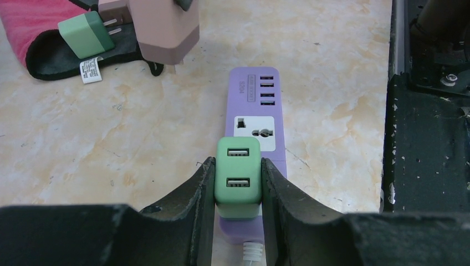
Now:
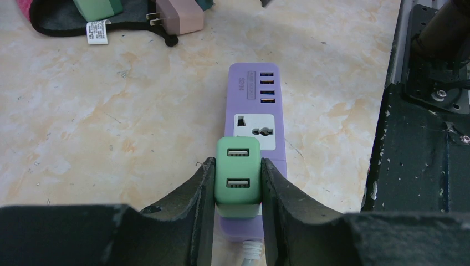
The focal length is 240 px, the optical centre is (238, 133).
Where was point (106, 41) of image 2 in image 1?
[99, 78]
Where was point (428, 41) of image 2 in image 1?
[427, 24]
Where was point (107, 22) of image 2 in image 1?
[99, 59]
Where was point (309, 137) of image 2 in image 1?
[313, 145]
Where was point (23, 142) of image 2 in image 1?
[28, 189]
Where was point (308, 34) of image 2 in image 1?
[300, 37]
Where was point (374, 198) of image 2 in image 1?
[393, 202]
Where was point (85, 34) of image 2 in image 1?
[79, 74]
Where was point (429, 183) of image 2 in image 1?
[453, 177]
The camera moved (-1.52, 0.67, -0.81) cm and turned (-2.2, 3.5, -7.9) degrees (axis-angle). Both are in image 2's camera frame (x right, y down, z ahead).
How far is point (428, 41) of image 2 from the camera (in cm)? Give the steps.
In image 1: (427, 24)
Lens distortion: small
With the camera's turn undone = (427, 24) rotated by (2.2, -3.5, 7.9) degrees = (420, 44)
Shift in x = 420 − 428 = -8 px, too small to triangulate
Depth by eye ≈ 28.5 cm
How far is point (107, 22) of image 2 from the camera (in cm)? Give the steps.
In image 1: (99, 59)
Lens distortion: small
With the camera's turn undone = (99, 59) rotated by (2.2, -3.5, 7.9) degrees = (89, 25)
Shift in x = 89 − 107 = -18 px
Pixels from centre = 89 − 238 = -149 px
Depth = (focal length × move right − pixels from centre × move ahead) / shift = (240 × (-1.52) − (-149) × (-0.81)) / (-18) = (-364.8 − 120.69) / (-18) = -485.49 / (-18) = 27.0 cm
